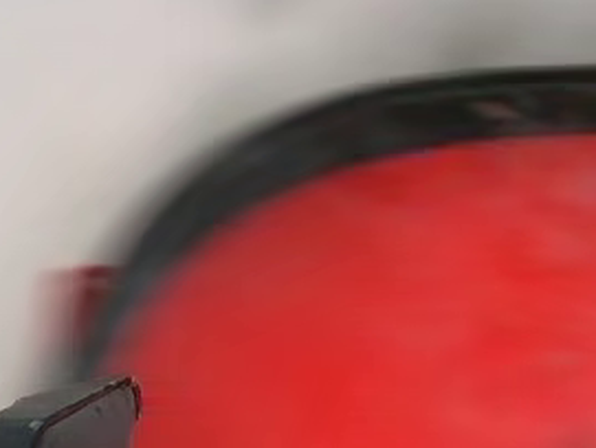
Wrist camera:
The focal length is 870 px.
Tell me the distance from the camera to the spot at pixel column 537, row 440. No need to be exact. It's about 13 centimeters away.
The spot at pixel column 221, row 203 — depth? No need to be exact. 19 centimeters, roughly.
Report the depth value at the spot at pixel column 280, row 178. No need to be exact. About 19 centimeters.
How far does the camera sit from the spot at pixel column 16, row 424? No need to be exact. 8 centimeters.
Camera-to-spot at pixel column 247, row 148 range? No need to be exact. Close to 20 centimeters.
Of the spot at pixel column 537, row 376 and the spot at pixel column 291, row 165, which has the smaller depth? Should be the spot at pixel column 537, row 376.
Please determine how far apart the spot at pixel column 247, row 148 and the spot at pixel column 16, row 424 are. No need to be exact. Straight line: 13 centimeters.
